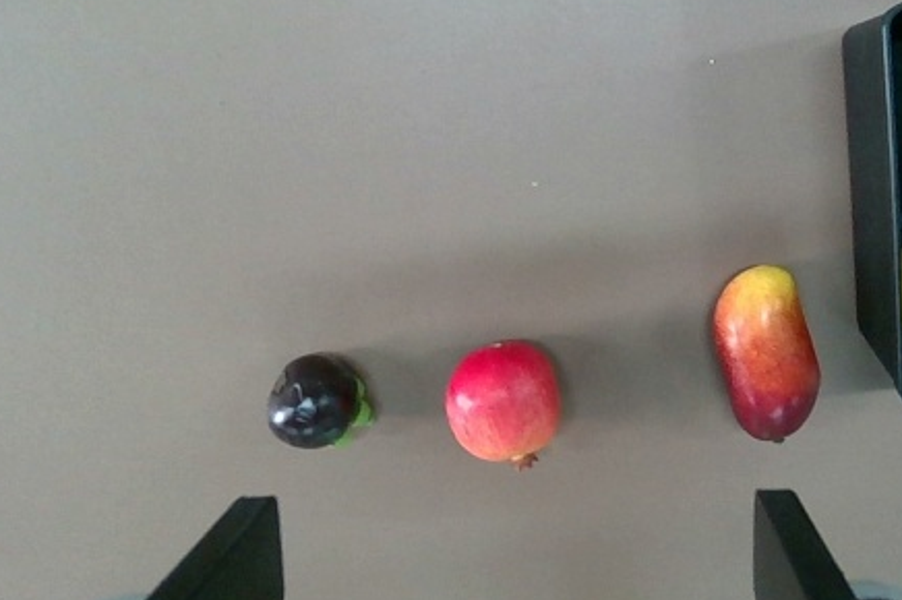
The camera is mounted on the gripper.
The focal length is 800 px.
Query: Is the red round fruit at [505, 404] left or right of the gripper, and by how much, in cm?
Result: Left: 3.4 centimeters.
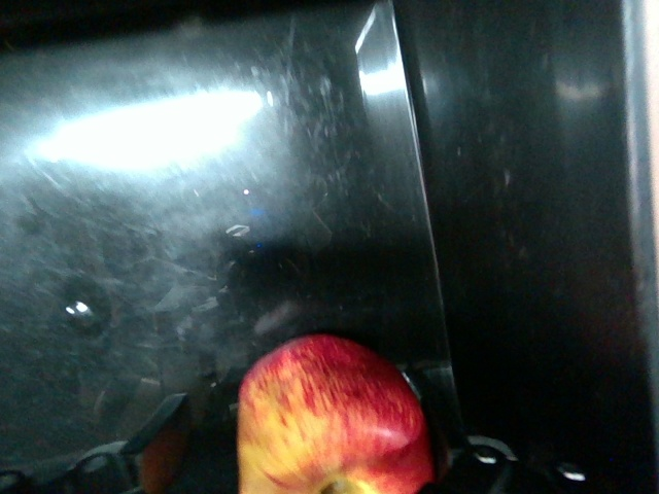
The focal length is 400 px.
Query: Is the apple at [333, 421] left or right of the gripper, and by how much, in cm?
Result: Right: 1.1 centimeters.
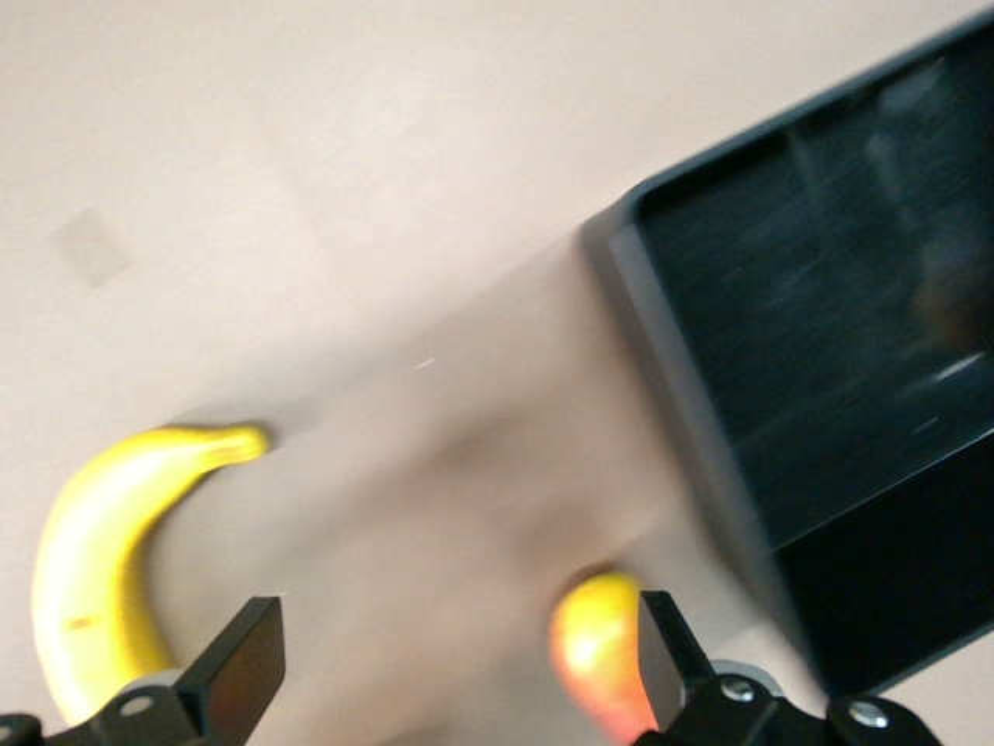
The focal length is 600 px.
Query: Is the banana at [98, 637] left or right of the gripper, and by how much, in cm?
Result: Left: 17.4 centimeters.
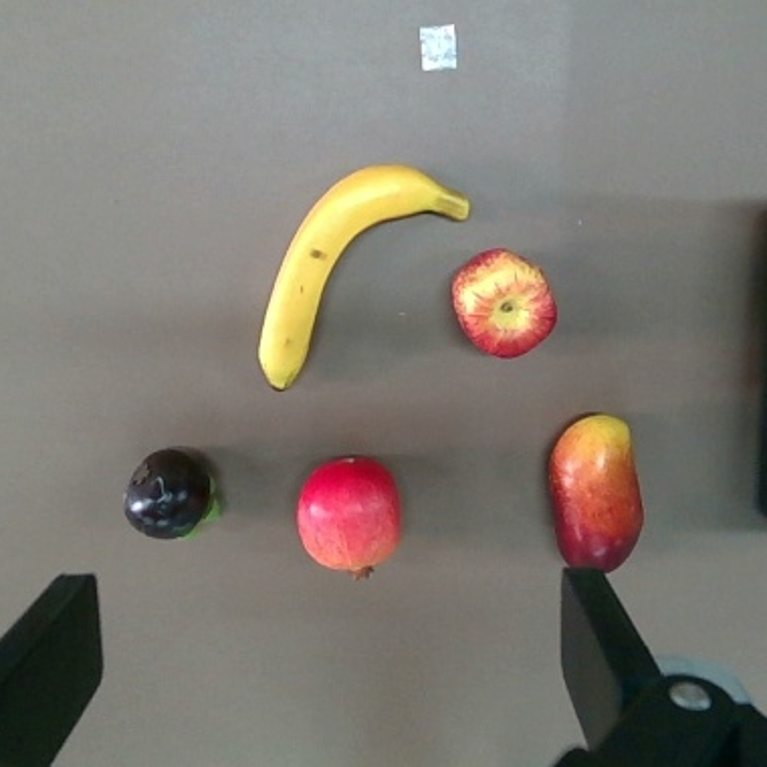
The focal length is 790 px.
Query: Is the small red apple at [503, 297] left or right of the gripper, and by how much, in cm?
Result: Right: 8.7 centimeters.
